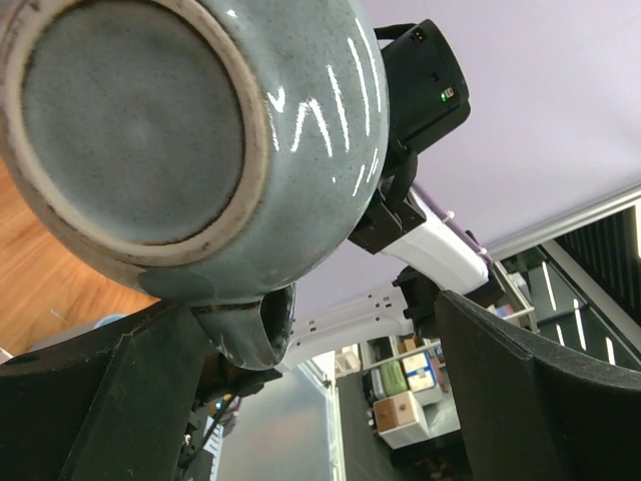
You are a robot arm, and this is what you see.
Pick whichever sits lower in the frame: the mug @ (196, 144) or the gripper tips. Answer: the gripper tips
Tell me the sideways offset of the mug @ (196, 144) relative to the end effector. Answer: left: 0.9 in
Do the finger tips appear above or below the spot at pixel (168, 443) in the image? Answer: above
